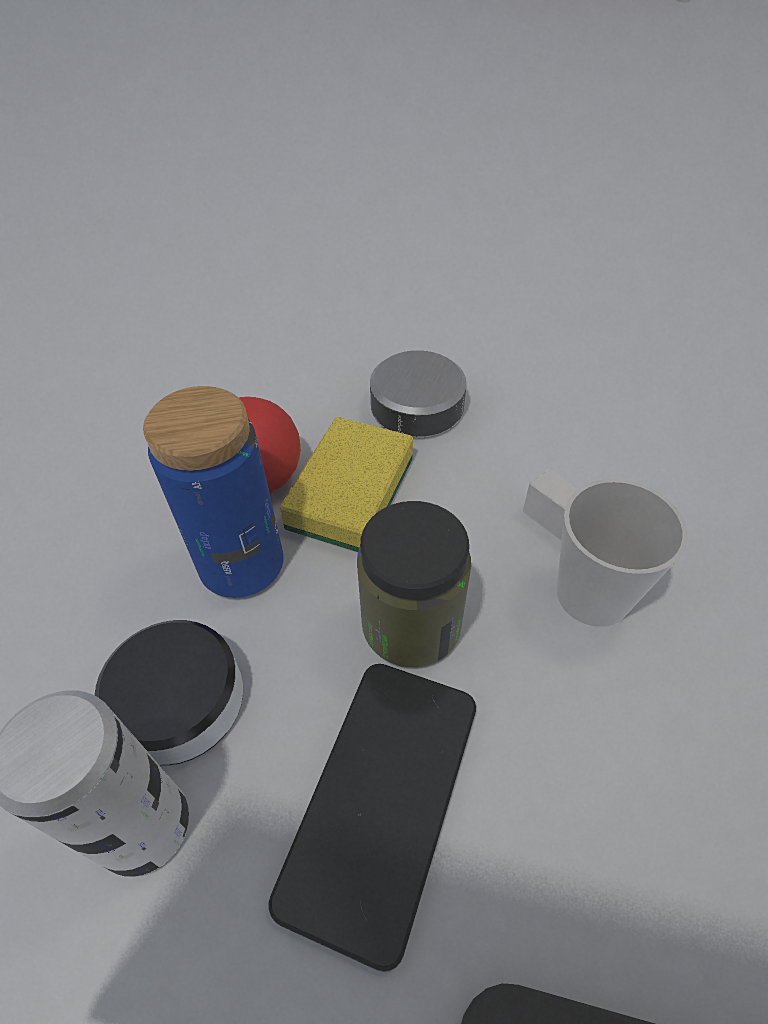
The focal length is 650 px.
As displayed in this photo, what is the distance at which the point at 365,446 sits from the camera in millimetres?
529

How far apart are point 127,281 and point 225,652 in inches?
20.24

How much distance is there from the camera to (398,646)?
411mm

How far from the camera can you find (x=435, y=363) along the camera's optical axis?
583mm

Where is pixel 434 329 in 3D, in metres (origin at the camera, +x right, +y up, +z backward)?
(0.052, 0.188, -0.672)

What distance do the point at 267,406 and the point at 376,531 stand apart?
0.170 m

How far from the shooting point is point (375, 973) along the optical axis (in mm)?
333

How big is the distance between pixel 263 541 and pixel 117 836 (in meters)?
0.192

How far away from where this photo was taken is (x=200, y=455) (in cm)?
35.8

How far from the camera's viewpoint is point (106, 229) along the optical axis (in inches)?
31.88

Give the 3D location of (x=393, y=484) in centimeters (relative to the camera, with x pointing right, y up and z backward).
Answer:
(0.8, 2.2, -51.6)

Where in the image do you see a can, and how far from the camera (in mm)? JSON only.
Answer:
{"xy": [173, 689], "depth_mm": 393}

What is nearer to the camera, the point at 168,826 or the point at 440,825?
the point at 168,826

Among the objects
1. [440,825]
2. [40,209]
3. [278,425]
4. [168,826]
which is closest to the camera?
[168,826]

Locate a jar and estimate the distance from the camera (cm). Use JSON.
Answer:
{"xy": [216, 488], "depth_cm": 37.7}

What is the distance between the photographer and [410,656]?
41.9 cm

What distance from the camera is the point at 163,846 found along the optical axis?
34.8 centimetres

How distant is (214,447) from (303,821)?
21.7cm
